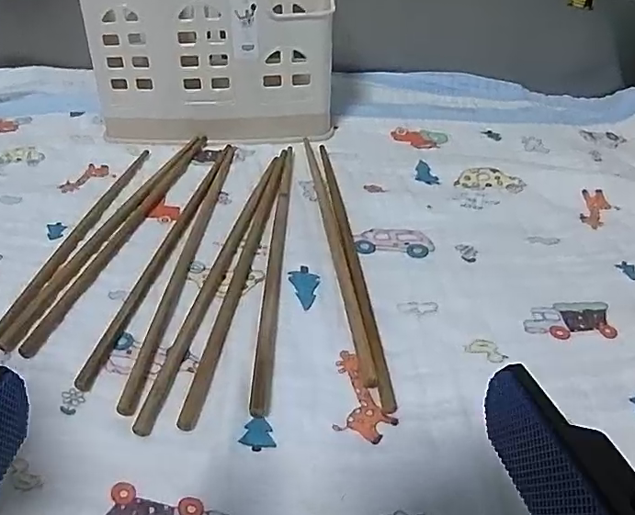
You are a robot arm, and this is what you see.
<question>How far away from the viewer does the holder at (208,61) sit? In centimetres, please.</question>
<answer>40.1</answer>
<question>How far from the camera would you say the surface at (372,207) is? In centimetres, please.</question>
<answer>38.3</answer>
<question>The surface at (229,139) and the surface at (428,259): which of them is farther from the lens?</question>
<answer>surface at (229,139)</answer>
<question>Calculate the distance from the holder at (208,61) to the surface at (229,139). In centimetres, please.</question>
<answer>7.0</answer>
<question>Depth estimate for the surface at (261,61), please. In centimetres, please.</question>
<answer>40.4</answer>
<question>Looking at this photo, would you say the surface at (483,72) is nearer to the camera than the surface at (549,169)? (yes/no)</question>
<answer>No</answer>
